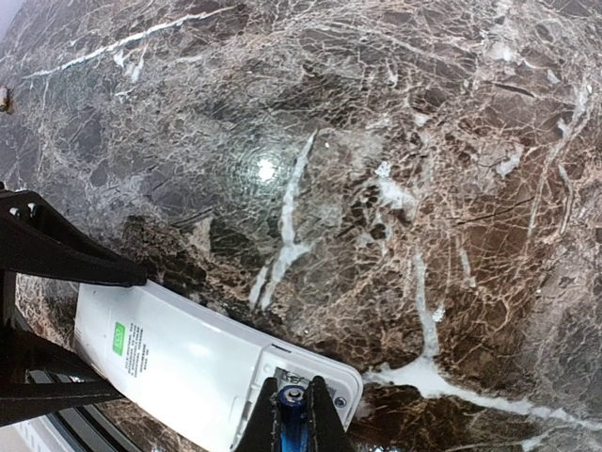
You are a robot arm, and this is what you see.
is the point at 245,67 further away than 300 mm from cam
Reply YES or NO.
NO
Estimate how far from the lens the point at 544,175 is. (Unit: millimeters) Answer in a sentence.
From the viewpoint of this photo, the point at 544,175 is 93 mm away.
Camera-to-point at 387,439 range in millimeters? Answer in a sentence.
The camera sees the point at 387,439 at a depth of 100 mm.
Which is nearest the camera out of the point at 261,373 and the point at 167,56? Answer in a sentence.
Looking at the point at 261,373 and the point at 167,56, what sits nearer the lens is the point at 261,373.
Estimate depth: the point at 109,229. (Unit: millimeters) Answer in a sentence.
Measured from the camera, the point at 109,229 is 154 mm away.
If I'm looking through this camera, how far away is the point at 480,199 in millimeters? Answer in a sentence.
The point at 480,199 lies at roughly 101 mm from the camera.
